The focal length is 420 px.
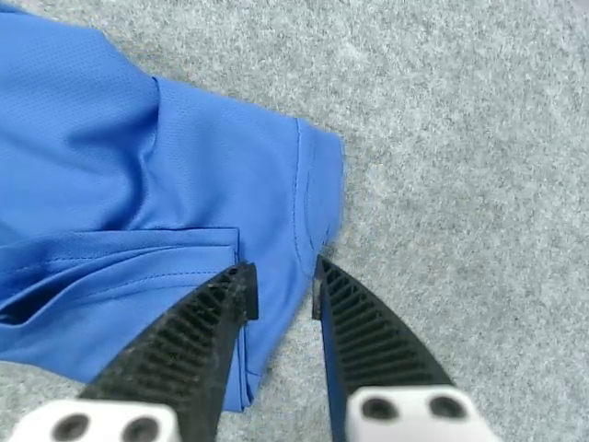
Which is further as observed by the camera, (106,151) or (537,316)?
(537,316)

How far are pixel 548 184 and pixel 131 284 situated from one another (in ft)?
0.745

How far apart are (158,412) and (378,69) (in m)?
0.196

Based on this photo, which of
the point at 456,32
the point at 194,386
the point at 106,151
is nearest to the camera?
the point at 194,386

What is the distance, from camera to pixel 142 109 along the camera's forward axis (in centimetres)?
17.0

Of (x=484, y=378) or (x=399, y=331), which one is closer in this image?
(x=399, y=331)

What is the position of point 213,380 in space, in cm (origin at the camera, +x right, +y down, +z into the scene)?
(-1.7, 3.6, 9.3)

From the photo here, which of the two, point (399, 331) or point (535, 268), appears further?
point (535, 268)

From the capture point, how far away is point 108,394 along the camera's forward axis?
0.080 metres

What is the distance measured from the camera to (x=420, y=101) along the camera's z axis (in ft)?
0.734

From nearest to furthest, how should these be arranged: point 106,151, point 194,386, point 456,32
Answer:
1. point 194,386
2. point 106,151
3. point 456,32

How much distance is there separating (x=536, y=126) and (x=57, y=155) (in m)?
0.242

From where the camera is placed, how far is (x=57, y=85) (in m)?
0.159

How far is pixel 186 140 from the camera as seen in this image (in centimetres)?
17.8

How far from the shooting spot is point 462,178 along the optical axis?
22.9 cm

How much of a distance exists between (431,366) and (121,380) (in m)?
0.064

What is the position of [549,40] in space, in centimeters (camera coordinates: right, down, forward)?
(14.7, -9.9, 23.5)

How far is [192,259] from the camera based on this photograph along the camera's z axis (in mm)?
179

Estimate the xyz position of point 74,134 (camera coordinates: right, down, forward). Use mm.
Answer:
(-83, -31, 162)

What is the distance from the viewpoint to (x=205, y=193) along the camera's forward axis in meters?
0.182

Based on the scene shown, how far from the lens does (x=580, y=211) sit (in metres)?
0.242

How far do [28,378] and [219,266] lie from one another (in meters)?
0.108

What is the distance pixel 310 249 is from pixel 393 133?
3.14 inches
